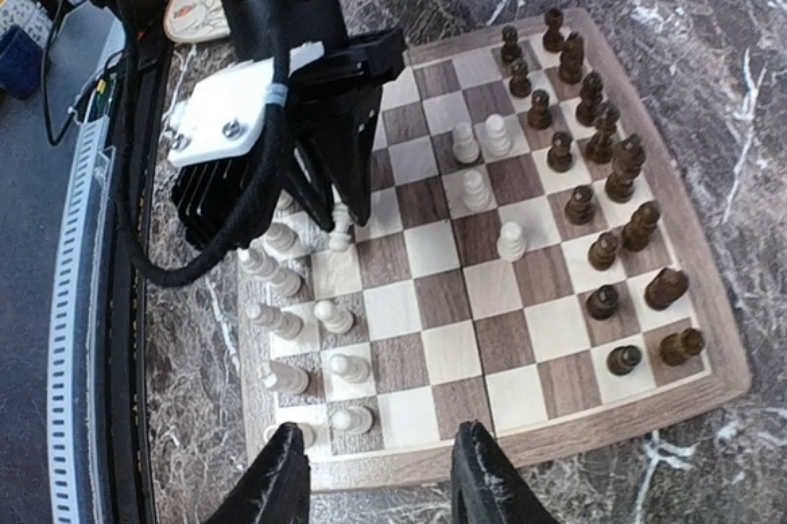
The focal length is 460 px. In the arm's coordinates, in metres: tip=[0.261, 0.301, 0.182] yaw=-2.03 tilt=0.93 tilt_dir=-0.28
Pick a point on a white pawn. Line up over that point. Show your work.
White pawn: at (334, 317)
Where the gripper would land: (446, 431)
Offset right in the picture ~ -0.056 m
Offset up in the picture ~ 0.062 m
Picture right, in the arm's axes = (cos(yaw), sin(yaw)) = (cos(-2.03), sin(-2.03)) = (-0.443, -0.896)
Picture up, in the arm's axes = (-sin(yaw), cos(yaw)) = (0.896, -0.443)
Move = offset right * picture right + offset up * picture up = -0.056 * (-0.443, -0.896) + 0.062 * (0.896, -0.443) = (0.080, 0.023) m
Target = tip + move = (0.261, 0.301) + (0.080, 0.023) = (0.341, 0.324) m
Distance to move = sqrt(0.080**2 + 0.023**2) = 0.083 m
Lined up before moving (within 0.02 m)? 0.083 >= 0.02, so no
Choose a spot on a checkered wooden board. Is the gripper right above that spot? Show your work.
Checkered wooden board: at (469, 336)
Where the gripper would land: (446, 431)
Offset right in the picture ~ 0.014 m
Offset up in the picture ~ 0.051 m
Picture right, in the arm's axes = (cos(yaw), sin(yaw)) = (cos(-2.03), sin(-2.03)) = (-0.443, -0.896)
Picture up, in the arm's axes = (-sin(yaw), cos(yaw)) = (0.896, -0.443)
Move = offset right * picture right + offset up * picture up = 0.014 * (-0.443, -0.896) + 0.051 * (0.896, -0.443) = (0.039, -0.035) m
Target = tip + move = (0.261, 0.301) + (0.039, -0.035) = (0.300, 0.266) m
Distance to move = sqrt(0.039**2 + (-0.035)**2) = 0.052 m
Lined up (within 0.02 m)? 0.052 >= 0.02, so no
